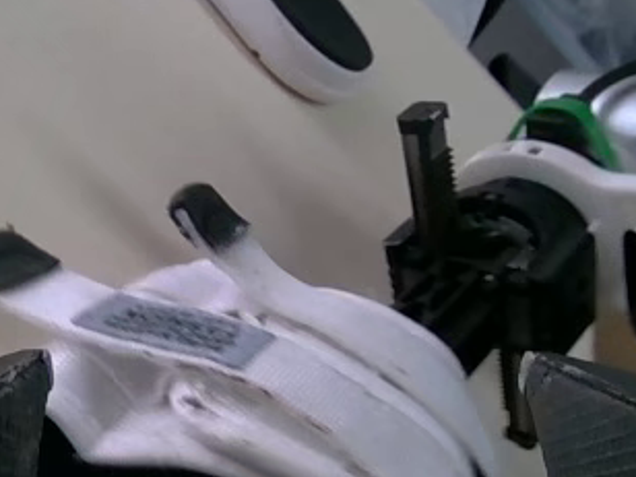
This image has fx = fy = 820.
camera depth of the spot at (x=319, y=46) (m): 0.383
range to the spot at (x=407, y=465) (m): 0.137
est. distance the spot at (x=407, y=465) to the spot at (x=162, y=114) (m): 0.174
camera depth of the spot at (x=430, y=112) (m): 0.224
closer to camera (the spot at (x=525, y=273) vs the spot at (x=137, y=372)): spot at (x=137, y=372)
estimated depth of the spot at (x=261, y=135) (m): 0.327
distance from camera to the spot at (x=162, y=114) (m): 0.276
3D dist the spot at (x=525, y=273) to the spot at (x=137, y=372) (m): 0.124
